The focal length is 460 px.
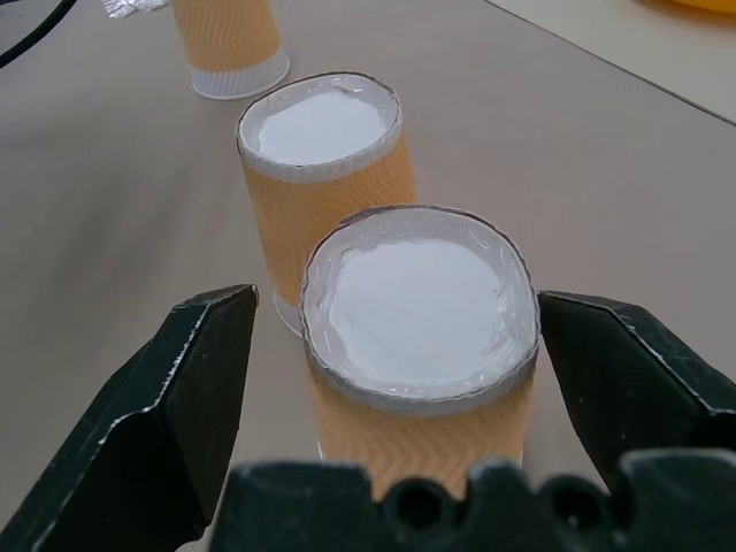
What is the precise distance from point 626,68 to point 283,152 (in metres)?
0.28

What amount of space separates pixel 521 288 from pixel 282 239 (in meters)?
0.09

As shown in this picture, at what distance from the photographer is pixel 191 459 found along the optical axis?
63mm

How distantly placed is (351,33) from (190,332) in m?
0.37

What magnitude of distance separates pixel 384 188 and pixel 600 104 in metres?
0.21

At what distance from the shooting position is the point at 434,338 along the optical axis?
8.7 cm

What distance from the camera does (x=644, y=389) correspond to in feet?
0.22

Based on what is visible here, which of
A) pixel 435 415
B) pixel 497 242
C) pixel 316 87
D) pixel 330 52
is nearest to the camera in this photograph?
pixel 435 415

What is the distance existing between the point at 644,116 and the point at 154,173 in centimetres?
29.1

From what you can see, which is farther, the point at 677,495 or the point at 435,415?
the point at 435,415

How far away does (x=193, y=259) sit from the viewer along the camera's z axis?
0.733 ft

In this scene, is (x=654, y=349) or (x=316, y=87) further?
(x=316, y=87)

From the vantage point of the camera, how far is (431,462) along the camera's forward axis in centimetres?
8.7

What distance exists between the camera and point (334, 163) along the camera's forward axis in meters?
0.13

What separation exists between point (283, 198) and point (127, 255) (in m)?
0.13

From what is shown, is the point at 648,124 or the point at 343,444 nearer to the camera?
the point at 343,444

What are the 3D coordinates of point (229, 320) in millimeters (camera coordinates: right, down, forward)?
(-26, 9, 89)

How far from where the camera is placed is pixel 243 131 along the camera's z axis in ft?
0.47

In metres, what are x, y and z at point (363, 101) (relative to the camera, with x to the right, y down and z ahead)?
(0.001, -0.057, 0.150)

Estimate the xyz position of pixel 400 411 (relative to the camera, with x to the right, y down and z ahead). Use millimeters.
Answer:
(7, 24, 81)

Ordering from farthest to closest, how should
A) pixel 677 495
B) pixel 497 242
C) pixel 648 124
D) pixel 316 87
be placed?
pixel 648 124 > pixel 316 87 > pixel 497 242 > pixel 677 495

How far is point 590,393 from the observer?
0.277 ft

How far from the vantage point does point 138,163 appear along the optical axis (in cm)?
28.2
